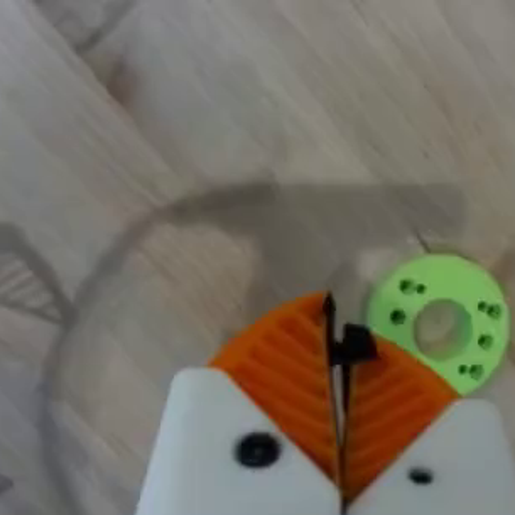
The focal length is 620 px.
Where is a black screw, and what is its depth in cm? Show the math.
Location: (257, 446)
Opposite edges: (235, 449), (279, 449)
Size in the image = 279 − 235 = 44 px
Physical size ≈ 1.0 cm
Distance from the camera = focal length × physical size ÷ size in the image = 620 × 1.0 ÷ 44 = 14.1 cm
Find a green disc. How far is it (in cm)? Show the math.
Location: (436, 304)
Opposite edges: (391, 273), (502, 353)
Size in the image = √((502 − 391)² + (353 − 273)²) = 137 px
Physical size ≈ 8.6 cm
Distance from the camera = focal length × physical size ÷ size in the image = 620 × 8.6 ÷ 137 = 38.9 cm
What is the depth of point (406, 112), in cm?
36.9
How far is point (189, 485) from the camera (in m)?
0.13
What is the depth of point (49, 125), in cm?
34.0
